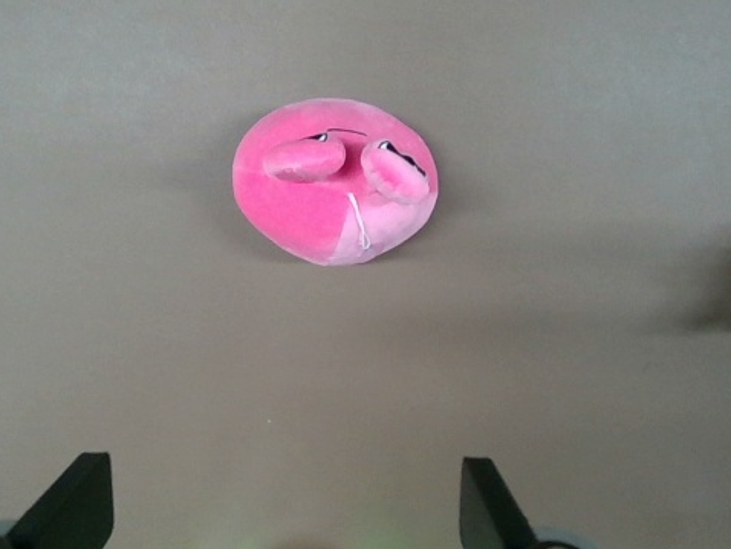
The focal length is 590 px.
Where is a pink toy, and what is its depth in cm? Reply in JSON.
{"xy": [335, 179], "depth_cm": 47.0}
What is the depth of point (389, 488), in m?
0.69
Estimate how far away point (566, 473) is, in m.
0.68
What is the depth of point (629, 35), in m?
0.57
